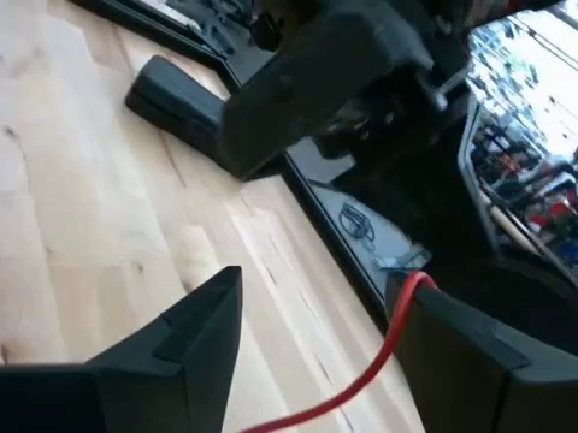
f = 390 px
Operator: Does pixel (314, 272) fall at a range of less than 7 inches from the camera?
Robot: no
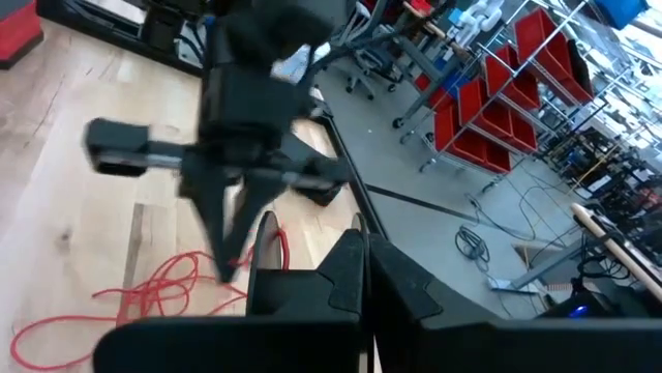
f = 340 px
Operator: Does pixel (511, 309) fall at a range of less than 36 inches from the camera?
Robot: no
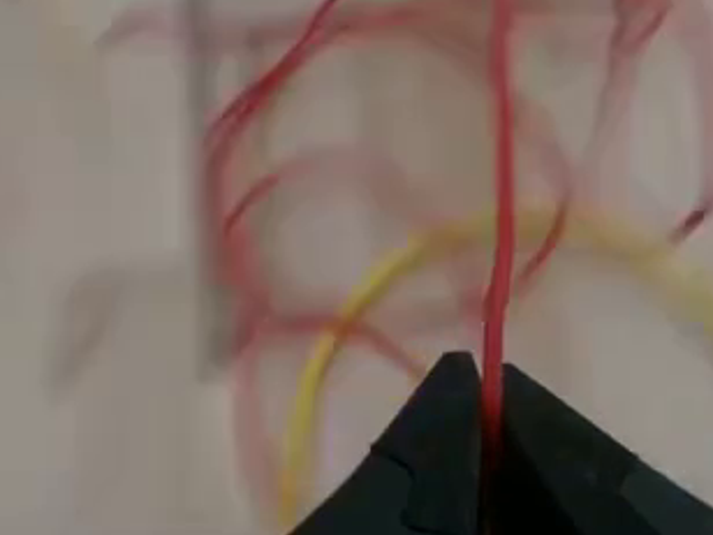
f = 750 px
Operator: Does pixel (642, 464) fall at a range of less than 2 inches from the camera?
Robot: no
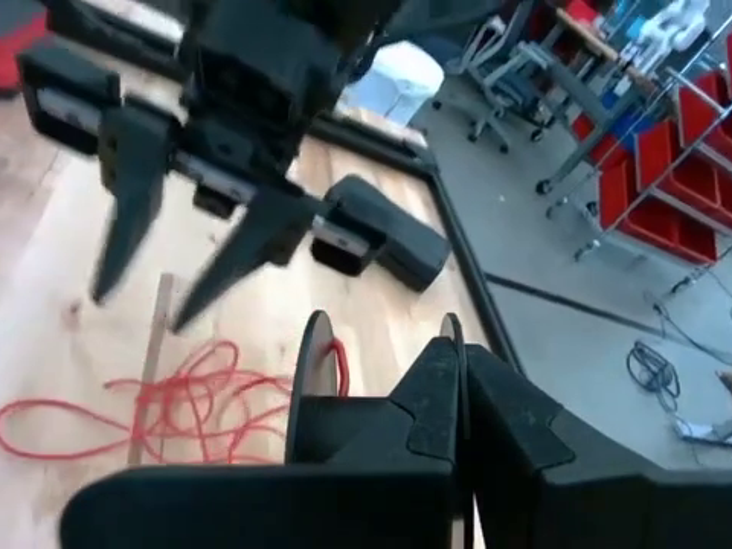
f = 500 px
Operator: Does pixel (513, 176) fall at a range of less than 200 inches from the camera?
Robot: yes
